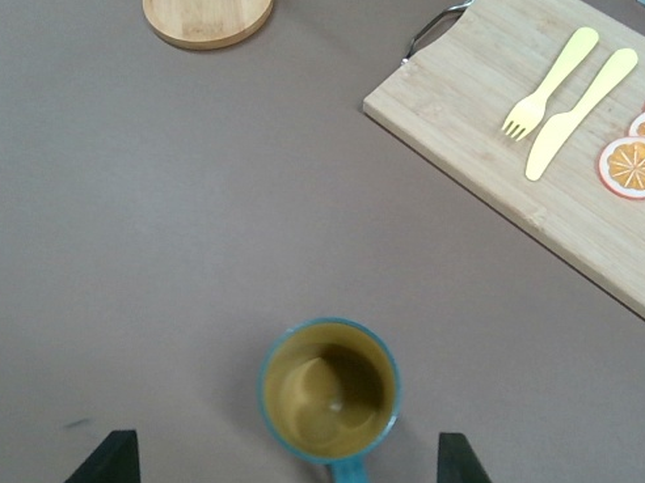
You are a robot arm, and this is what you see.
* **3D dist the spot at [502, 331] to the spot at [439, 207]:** 11.8 centimeters
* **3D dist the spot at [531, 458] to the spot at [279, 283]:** 23.0 centimeters
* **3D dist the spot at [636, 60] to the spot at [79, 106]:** 52.8 centimeters
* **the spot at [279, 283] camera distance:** 41.6 centimeters
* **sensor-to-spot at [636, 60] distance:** 47.6 centimeters
